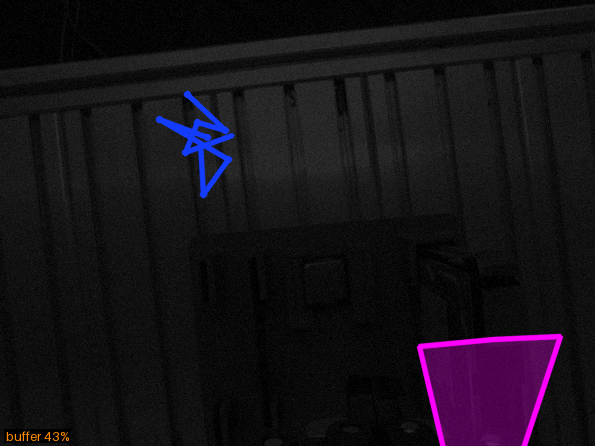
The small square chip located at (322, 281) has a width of 3 centimetres.
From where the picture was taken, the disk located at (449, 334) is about 26 centimetres away.
